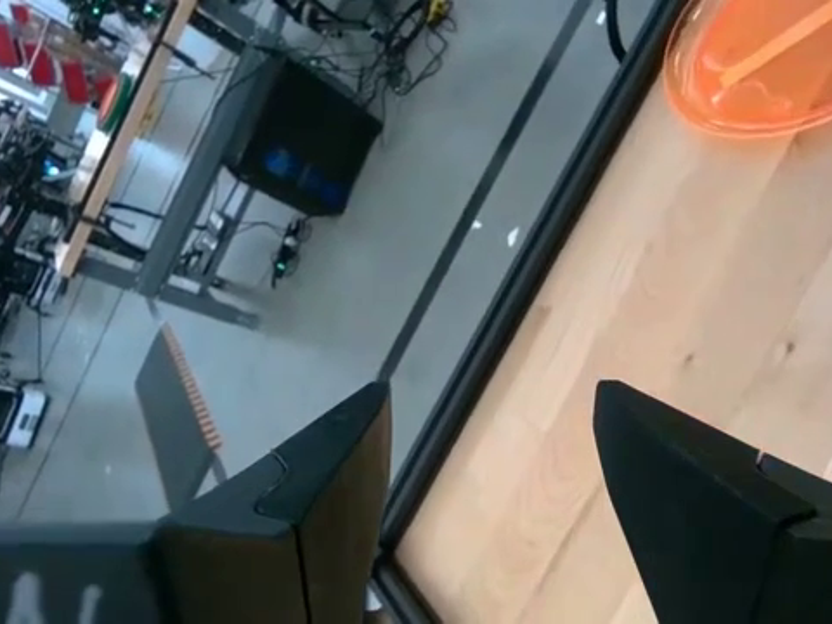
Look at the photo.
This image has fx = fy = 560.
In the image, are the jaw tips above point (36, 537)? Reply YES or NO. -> YES
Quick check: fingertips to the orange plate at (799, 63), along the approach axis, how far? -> 26.2 centimetres
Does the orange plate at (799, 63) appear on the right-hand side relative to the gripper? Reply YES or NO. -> YES
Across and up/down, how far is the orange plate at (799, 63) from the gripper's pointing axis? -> right by 20.0 centimetres, up by 8.4 centimetres
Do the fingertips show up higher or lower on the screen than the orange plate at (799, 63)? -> lower
